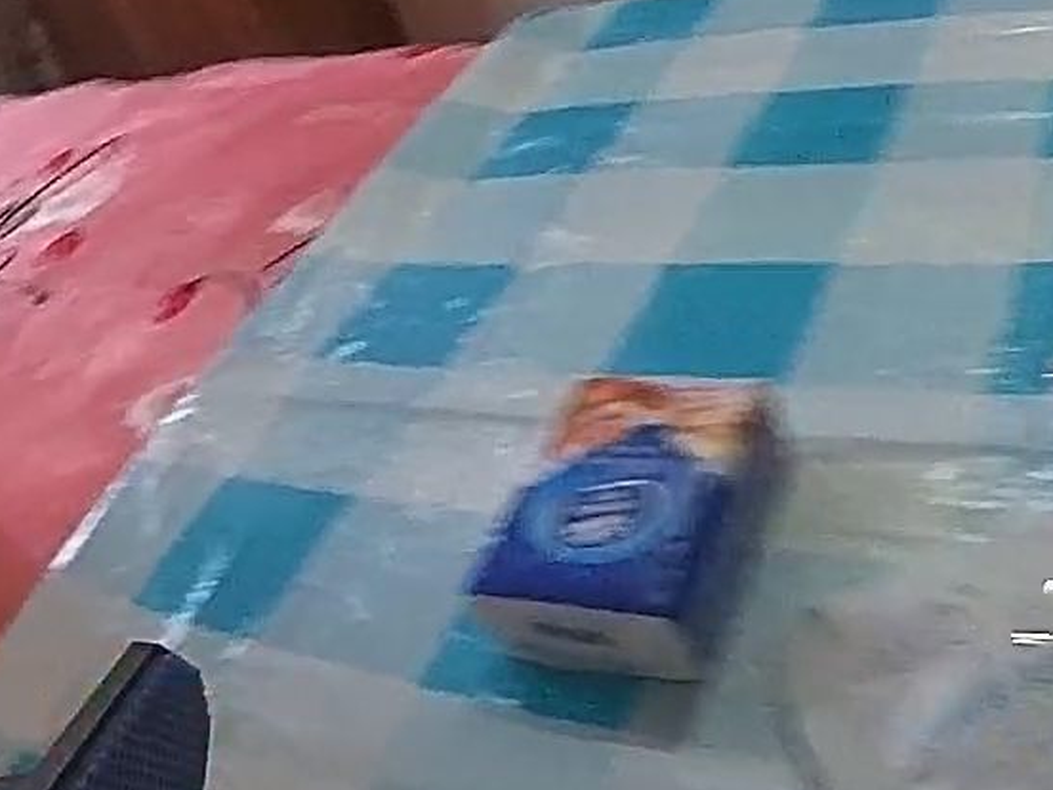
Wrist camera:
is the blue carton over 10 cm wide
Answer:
no
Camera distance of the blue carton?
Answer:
25.3 cm
